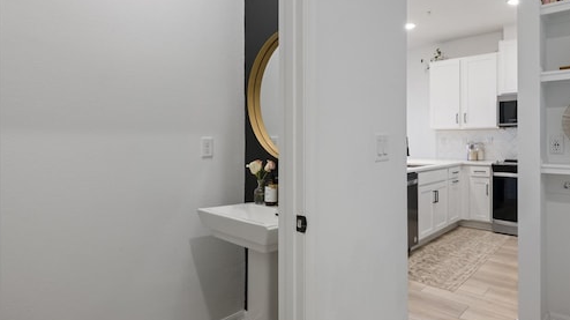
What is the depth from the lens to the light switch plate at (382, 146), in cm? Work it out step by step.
Edges: (382, 134), (382, 161)
True size across the view: about 12.0 cm
Apparent size = 161 - 134 = 27 px
Focal length: about 360 px
Depth = focal length * true size / apparent size = 360 * 12.0 / 27 = 160.0 cm
